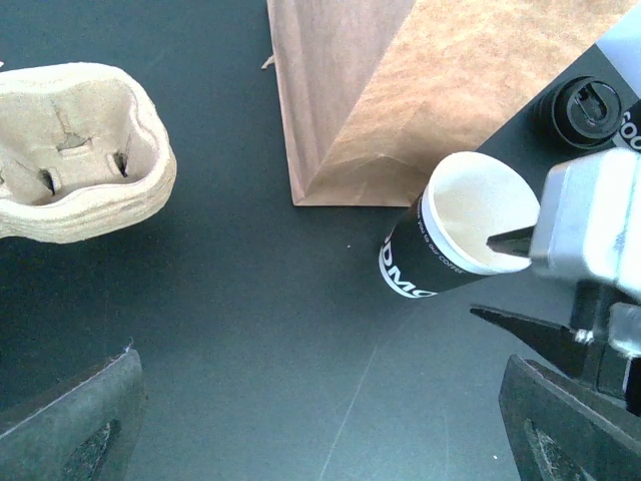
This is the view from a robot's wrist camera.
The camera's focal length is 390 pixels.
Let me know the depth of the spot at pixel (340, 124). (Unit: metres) Maybe 0.251 m.
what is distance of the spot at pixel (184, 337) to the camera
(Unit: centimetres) Close to 27.3 cm.
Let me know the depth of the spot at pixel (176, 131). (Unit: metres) The spot at pixel (176, 131) sits about 0.334 m away.
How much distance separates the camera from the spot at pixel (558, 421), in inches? 2.9 in or so.
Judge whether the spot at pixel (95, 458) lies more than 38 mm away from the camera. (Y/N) Y.
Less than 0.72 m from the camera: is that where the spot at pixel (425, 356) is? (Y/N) Y.
